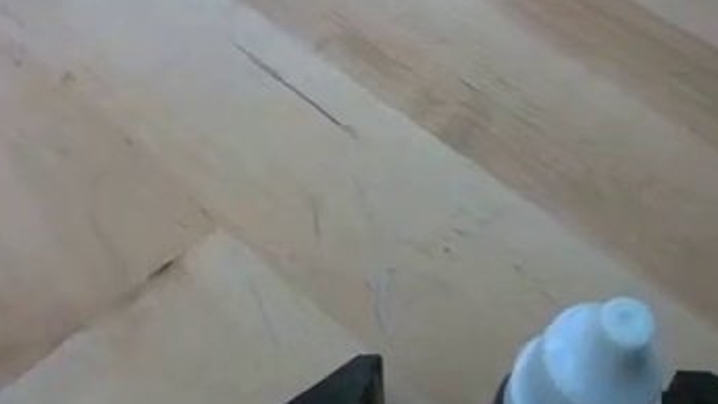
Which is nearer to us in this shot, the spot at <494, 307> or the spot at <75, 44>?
spot at <494, 307>
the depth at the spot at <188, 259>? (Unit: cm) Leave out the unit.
10.2
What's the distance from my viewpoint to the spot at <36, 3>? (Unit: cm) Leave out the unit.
13.9
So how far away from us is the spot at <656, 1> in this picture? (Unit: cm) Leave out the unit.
15.3
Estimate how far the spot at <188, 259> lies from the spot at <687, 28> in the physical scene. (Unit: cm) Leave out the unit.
11.9
